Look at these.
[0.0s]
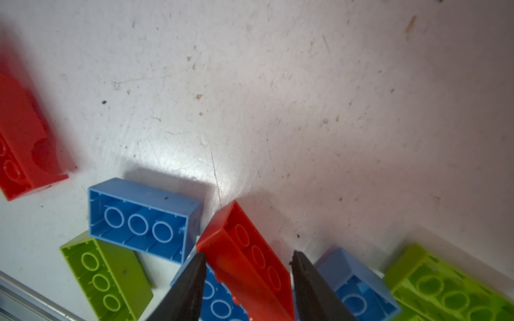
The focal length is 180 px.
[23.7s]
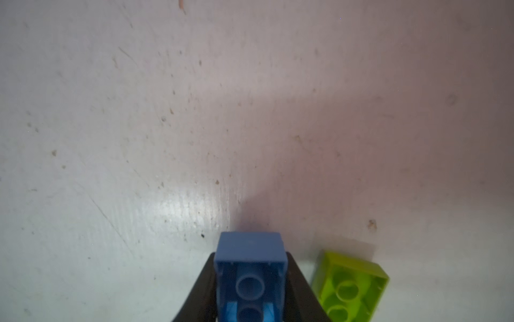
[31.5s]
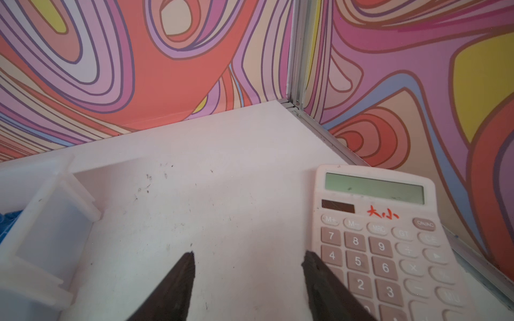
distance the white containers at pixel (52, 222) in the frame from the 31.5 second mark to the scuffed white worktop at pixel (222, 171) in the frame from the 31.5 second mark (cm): 19.0
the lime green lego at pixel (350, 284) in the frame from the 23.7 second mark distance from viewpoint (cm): 10.0
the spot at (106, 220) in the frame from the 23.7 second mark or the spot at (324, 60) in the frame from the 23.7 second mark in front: spot at (324, 60) in the frame from the 23.7 second mark
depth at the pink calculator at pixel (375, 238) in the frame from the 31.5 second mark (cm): 17.2
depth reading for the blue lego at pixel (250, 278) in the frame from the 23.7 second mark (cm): 8.1
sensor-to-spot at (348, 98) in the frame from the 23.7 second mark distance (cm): 9.1
